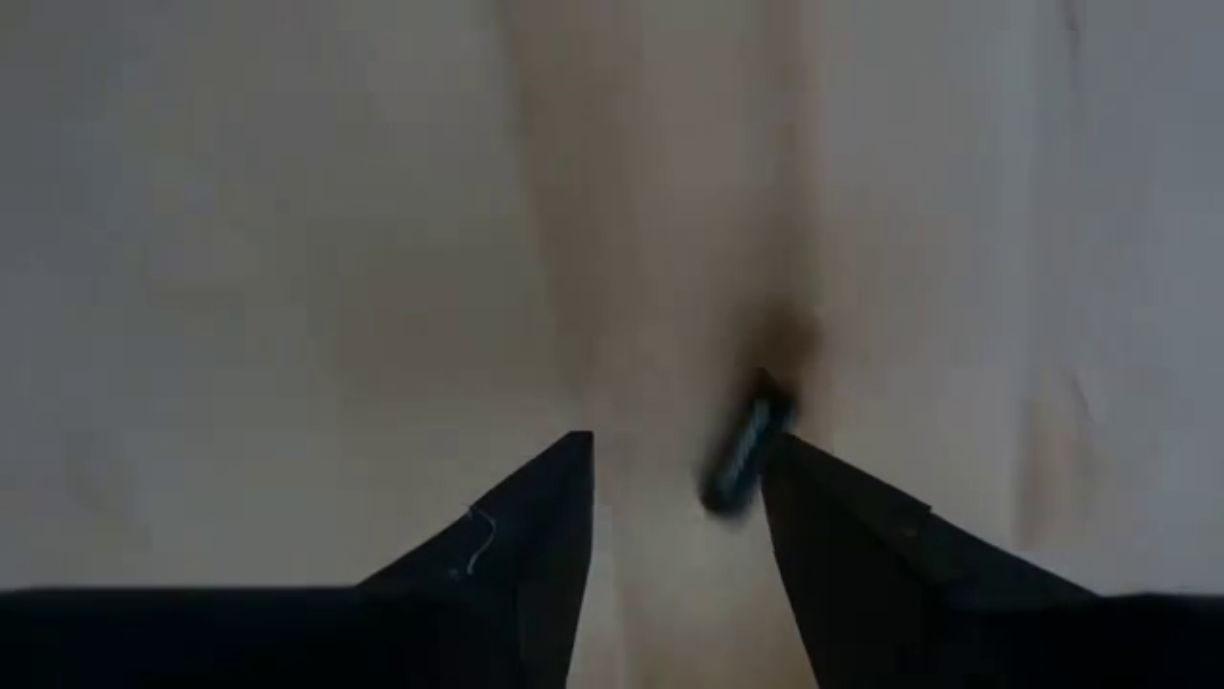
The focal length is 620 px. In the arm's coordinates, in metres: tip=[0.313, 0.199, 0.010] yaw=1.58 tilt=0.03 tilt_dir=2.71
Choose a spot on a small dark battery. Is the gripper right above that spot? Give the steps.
Small dark battery: at (743, 450)
Going straight down, the gripper lands at: (669, 417)
Gap right in the image ≈ 0.016 m
Gap up in the image ≈ -0.007 m
Image right, in the arm's axes = (cos(yaw), sin(yaw)) = (cos(1.58), sin(1.58)) = (-0.009, 1.000)
Image up, in the arm's axes = (-sin(yaw), cos(yaw)) = (-1.000, -0.009)
Move = gap right × image right + gap up × image up = 0.016 × (-0.009, 1.000) + (-0.007) × (-1.000, -0.009) = (0.007, 0.016) m
New position = tip + move = (0.313, 0.199) + (0.007, 0.016) = (0.320, 0.215) m
Length of the move = √(0.007² + 0.016²) = 0.017 m
Lined up (within 0.02 m)? 0.017 < 0.02, so yes
